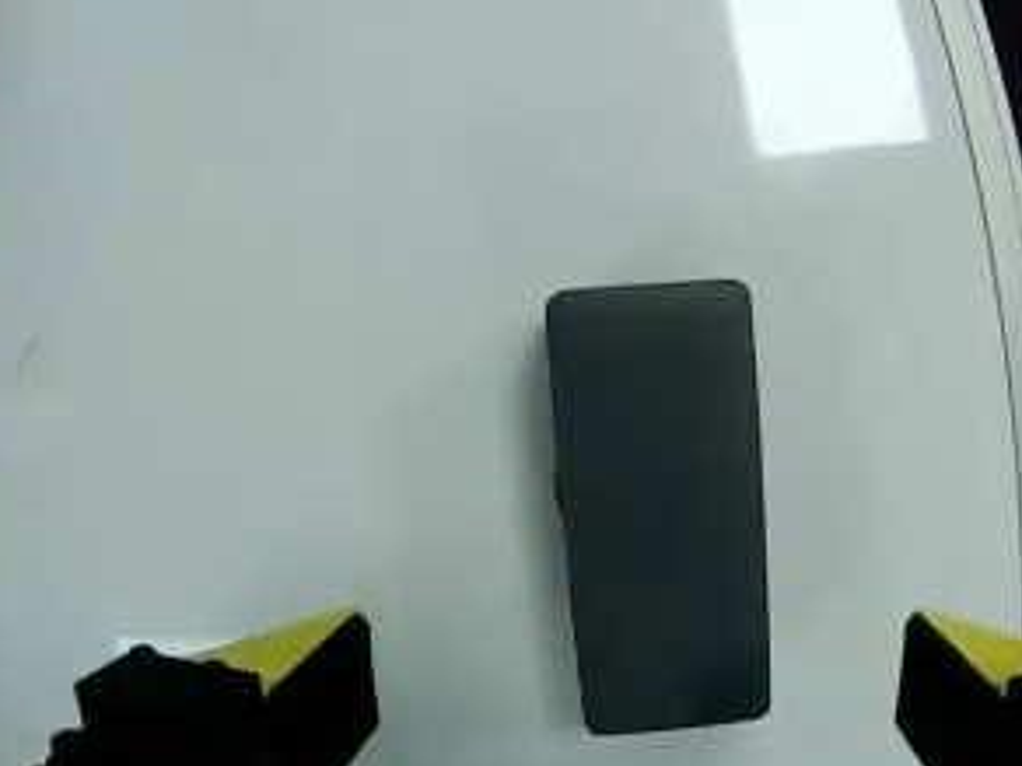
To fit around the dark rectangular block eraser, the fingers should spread 0.045 m.
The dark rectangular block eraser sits 0.165 m from the camera.
